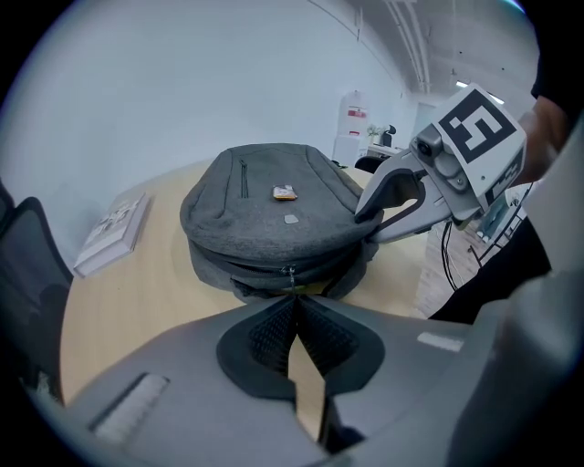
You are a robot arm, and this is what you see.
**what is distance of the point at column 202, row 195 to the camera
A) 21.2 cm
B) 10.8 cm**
A) 21.2 cm

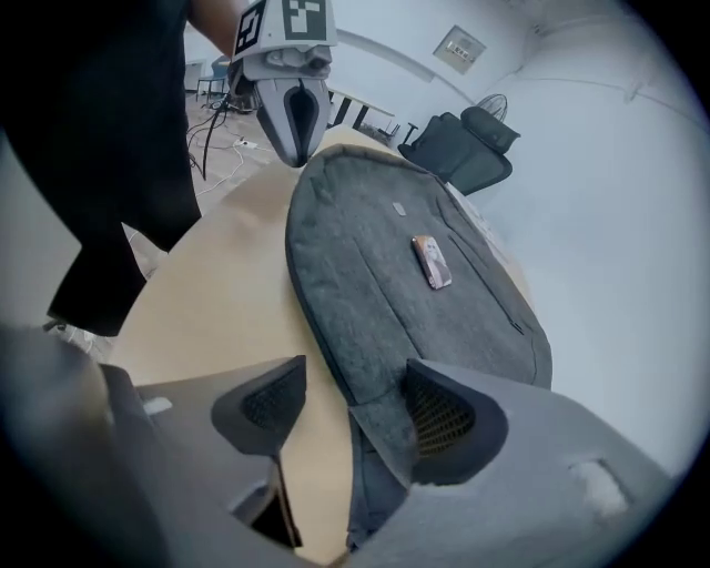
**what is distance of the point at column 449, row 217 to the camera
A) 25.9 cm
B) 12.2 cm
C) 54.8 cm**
A) 25.9 cm

